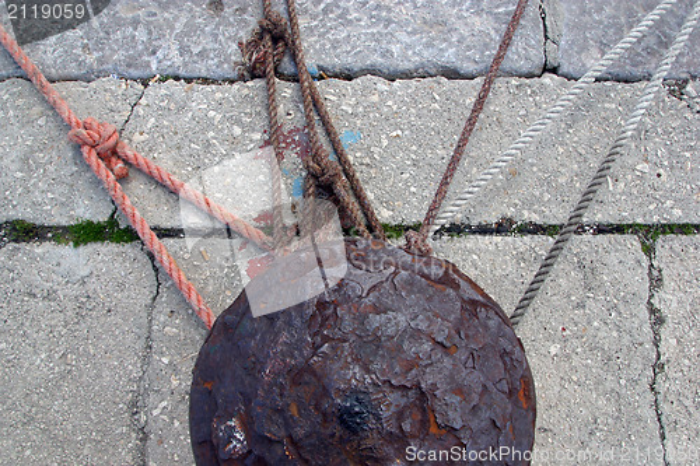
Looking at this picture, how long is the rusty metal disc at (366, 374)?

The overall length of the rusty metal disc at (366, 374) works out to 0.292 m.

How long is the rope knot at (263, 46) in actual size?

Tip to tip, the rope knot at (263, 46) measures about 0.100 m.

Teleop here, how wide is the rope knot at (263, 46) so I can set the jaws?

The rope knot at (263, 46) measures 0.050 m across.

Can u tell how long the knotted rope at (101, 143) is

Judging from the image, the knotted rope at (101, 143) is about 0.087 m long.

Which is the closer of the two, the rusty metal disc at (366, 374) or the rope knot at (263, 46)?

Between the rusty metal disc at (366, 374) and the rope knot at (263, 46), the one more in the foreground is the rusty metal disc.

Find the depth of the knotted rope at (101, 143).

Judging by eye, the knotted rope at (101, 143) is 0.958 m from the camera.

